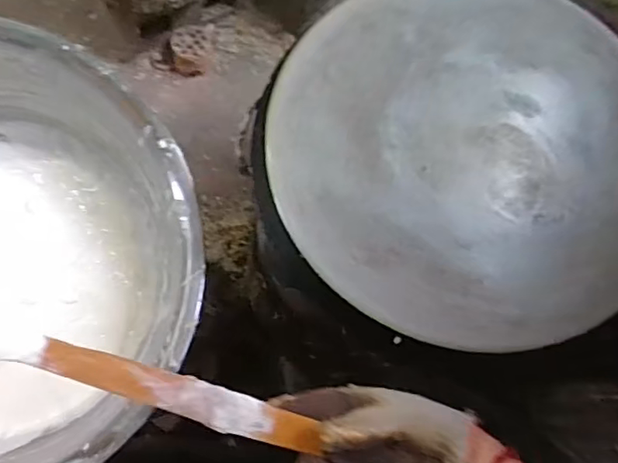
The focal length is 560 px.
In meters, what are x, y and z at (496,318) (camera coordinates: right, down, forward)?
(0.169, 0.083, 0.564)

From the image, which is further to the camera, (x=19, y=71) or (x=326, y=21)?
(x=19, y=71)

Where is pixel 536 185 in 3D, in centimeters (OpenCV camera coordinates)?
(20.3, -4.0, 57.8)

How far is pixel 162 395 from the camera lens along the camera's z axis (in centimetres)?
42.1

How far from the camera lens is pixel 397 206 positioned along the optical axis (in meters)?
0.55

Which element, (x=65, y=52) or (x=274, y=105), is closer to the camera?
(x=274, y=105)

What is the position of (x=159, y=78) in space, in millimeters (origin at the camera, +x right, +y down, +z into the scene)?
(-411, -416, 1524)

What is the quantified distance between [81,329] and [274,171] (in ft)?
1.24

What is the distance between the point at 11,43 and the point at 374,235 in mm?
477

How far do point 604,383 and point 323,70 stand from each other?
0.68 m

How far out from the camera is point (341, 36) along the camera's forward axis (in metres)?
0.59

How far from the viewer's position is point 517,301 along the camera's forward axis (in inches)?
22.17

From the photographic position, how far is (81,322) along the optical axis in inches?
28.51

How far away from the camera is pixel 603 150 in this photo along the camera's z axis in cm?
60.4

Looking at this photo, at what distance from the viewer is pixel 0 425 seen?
66.0 centimetres

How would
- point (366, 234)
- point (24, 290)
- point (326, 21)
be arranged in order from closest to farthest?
1. point (366, 234)
2. point (326, 21)
3. point (24, 290)

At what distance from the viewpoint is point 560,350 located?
3.434ft

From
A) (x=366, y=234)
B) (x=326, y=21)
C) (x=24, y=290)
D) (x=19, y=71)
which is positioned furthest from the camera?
(x=24, y=290)

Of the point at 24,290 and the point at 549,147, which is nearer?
the point at 549,147

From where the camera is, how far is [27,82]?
0.67 metres

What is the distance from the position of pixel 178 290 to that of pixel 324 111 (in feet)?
0.83

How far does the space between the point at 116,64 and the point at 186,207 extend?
103.0 centimetres

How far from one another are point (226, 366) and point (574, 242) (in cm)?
70.9
